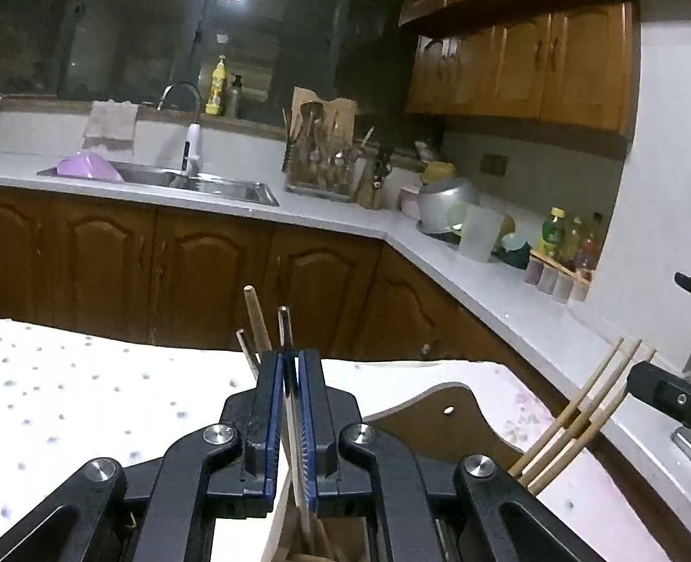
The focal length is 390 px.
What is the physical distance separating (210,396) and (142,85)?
5.312ft

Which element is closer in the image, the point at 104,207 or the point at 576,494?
the point at 576,494

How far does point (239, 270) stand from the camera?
3.739 ft

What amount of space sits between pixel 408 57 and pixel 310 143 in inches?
32.50

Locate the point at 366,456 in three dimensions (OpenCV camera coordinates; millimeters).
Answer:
(5, 37, 76)

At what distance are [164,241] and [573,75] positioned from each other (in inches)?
49.68

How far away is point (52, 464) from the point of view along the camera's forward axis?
22.1 cm

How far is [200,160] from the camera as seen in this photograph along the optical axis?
136.2 centimetres

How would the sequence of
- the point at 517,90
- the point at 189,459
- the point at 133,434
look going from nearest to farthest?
the point at 189,459 → the point at 133,434 → the point at 517,90

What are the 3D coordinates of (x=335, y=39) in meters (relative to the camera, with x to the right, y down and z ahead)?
(-0.009, -1.145, 1.585)

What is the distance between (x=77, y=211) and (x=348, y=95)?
131.3cm

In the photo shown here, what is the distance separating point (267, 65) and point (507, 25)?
106.6cm

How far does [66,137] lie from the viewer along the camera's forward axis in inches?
48.42

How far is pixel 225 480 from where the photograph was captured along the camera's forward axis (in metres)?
0.069

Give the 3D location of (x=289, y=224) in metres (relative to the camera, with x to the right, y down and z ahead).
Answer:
(-0.166, -0.168, 1.134)

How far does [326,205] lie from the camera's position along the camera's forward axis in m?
1.431

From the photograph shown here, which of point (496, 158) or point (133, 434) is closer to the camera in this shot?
point (133, 434)

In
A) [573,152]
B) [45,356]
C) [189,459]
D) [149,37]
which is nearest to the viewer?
[189,459]

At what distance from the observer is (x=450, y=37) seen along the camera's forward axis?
4.451ft

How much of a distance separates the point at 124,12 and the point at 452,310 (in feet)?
6.025

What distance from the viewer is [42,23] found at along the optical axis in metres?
1.095

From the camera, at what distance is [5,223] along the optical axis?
83.8cm

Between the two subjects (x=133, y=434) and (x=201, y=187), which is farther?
(x=201, y=187)
